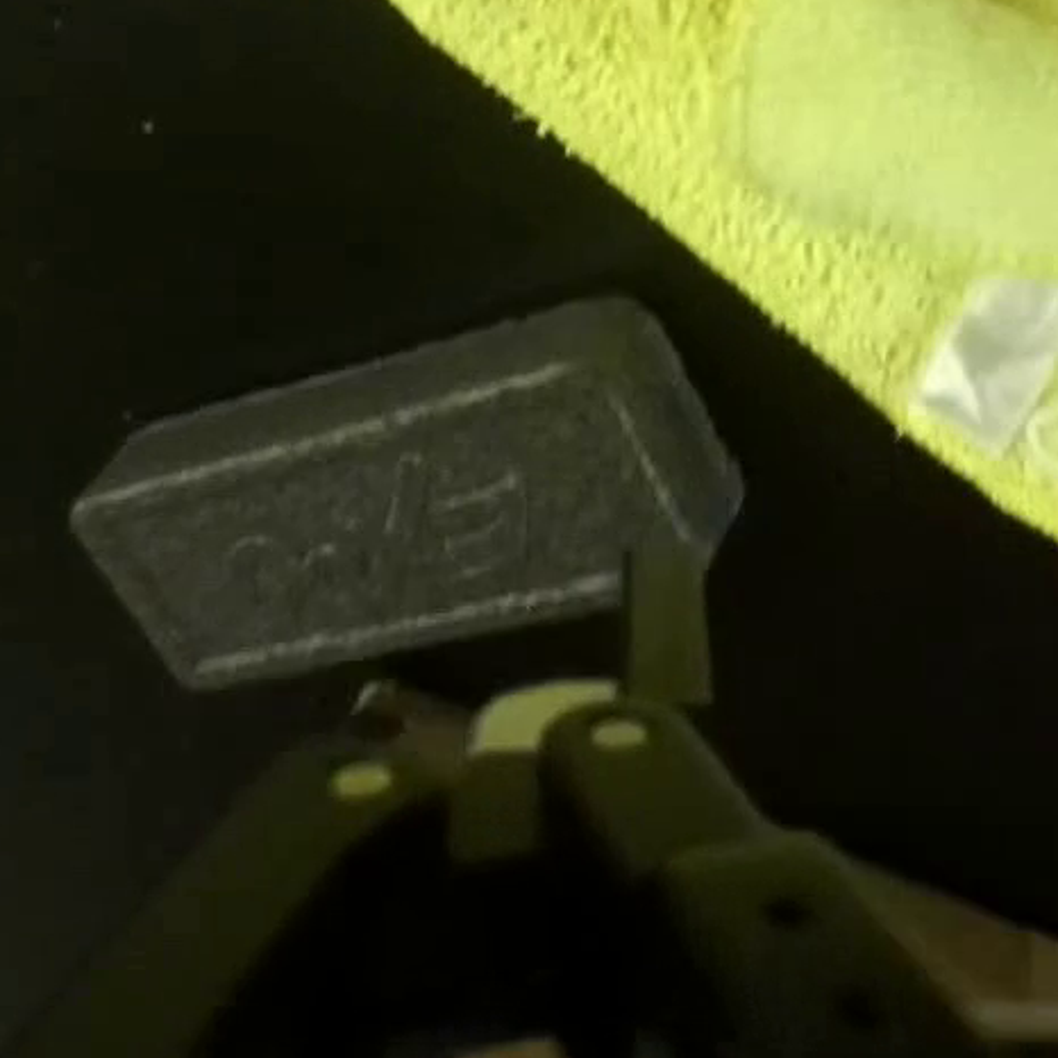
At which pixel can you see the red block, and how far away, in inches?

I don't see the red block anywhere in the frame.

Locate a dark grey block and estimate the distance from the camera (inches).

column 409, row 509, 12.4 in

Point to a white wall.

I don't see the white wall anywhere in the frame.

